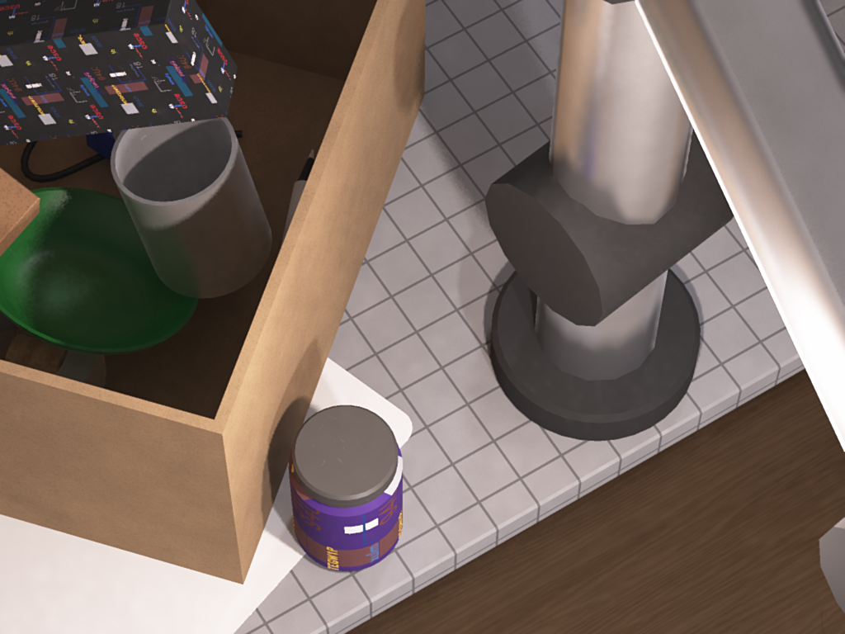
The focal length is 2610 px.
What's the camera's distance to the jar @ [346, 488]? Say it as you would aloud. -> One hundred sixty-one centimetres
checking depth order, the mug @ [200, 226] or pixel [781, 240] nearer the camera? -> Pixel [781, 240]
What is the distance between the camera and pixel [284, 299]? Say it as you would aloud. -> One hundred fifty-eight centimetres
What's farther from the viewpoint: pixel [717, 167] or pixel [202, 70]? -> Pixel [202, 70]
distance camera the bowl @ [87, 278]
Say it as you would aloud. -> One hundred seventy-five centimetres
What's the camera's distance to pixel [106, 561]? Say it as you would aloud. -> One hundred seventy centimetres
